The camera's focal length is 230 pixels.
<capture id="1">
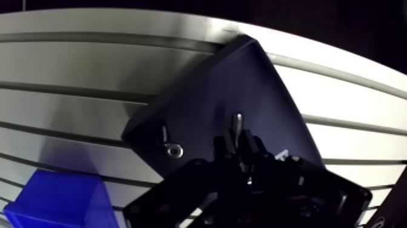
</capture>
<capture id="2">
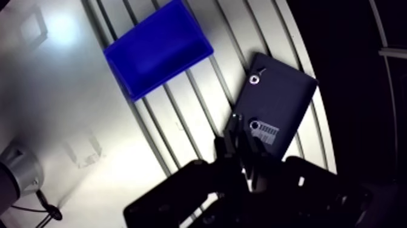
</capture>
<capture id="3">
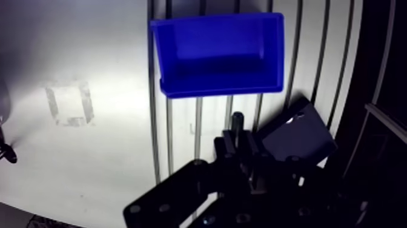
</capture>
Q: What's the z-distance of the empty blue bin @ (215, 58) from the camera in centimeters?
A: 34.7 cm
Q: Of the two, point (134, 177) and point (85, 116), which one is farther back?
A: point (134, 177)
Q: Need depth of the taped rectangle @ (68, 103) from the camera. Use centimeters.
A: 38.0 cm
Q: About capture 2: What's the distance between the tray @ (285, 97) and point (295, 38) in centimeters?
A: 11.3 cm
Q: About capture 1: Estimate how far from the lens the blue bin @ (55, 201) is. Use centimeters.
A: 18.9 cm
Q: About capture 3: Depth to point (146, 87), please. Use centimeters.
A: 36.1 cm
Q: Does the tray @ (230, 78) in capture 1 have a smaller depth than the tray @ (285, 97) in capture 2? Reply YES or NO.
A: YES
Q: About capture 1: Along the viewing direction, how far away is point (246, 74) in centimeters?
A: 17.8 cm
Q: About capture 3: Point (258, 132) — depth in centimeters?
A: 39.9 cm
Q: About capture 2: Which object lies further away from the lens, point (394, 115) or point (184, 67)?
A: point (394, 115)
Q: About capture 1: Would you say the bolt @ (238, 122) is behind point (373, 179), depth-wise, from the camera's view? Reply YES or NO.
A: NO
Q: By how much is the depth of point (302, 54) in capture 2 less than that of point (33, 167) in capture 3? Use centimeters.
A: 7.0 cm
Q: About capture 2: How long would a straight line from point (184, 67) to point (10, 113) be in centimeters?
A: 49.2 cm
